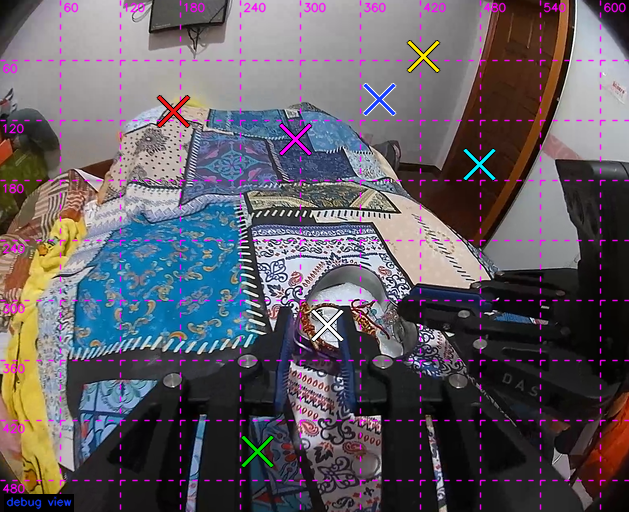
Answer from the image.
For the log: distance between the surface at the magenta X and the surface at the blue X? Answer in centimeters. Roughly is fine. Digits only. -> 117
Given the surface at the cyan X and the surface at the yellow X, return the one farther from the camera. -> surface at the cyan X
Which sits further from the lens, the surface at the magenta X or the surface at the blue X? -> surface at the blue X
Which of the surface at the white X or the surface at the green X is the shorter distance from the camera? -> surface at the green X
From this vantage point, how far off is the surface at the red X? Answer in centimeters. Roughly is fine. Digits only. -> 55
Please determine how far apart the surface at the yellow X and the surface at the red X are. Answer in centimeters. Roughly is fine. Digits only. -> 168
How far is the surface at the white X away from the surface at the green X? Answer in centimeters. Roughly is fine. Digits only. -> 11
